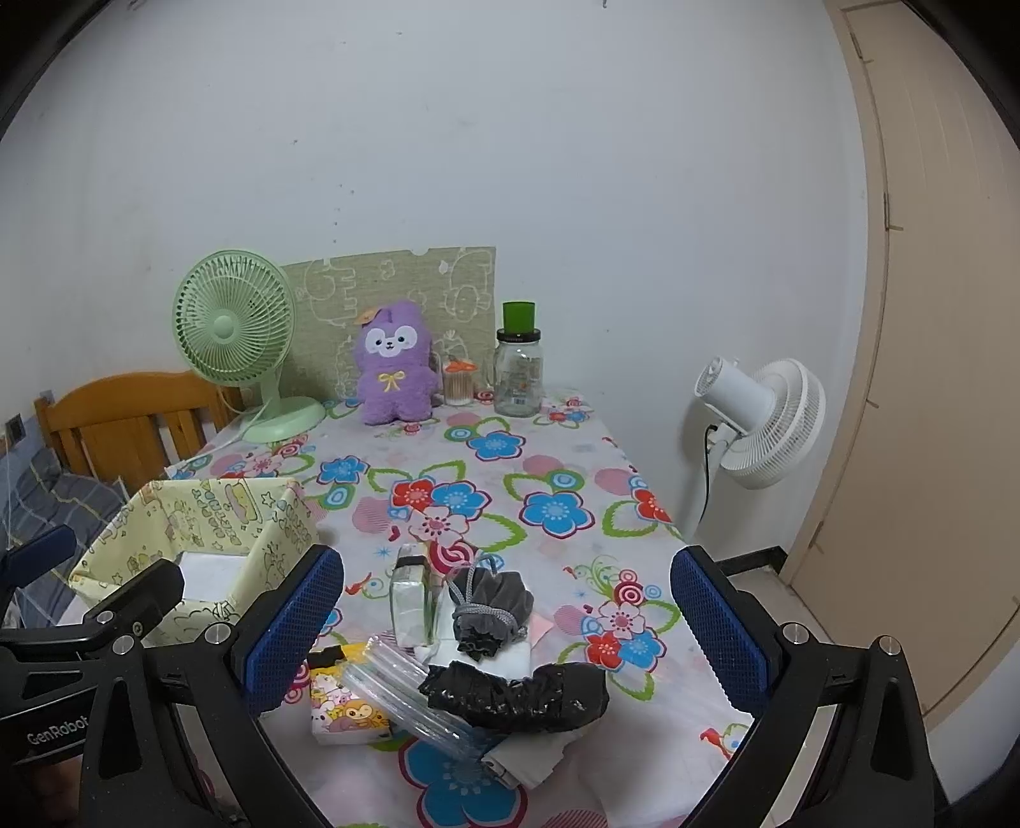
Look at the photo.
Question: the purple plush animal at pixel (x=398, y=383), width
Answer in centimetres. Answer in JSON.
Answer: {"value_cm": 12.1}

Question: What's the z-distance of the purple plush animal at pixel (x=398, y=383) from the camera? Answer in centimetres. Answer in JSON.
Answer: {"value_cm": 62.2}

